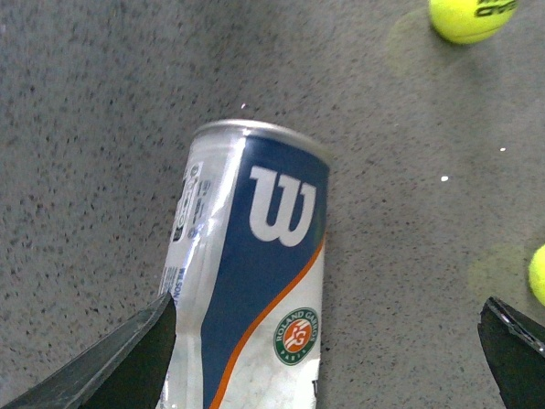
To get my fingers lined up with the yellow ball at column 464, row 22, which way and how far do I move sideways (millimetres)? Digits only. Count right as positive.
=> 123
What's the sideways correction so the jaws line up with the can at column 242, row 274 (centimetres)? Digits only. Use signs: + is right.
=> -3
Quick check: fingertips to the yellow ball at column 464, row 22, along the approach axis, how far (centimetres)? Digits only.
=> 24
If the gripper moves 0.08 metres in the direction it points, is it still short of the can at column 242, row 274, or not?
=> no
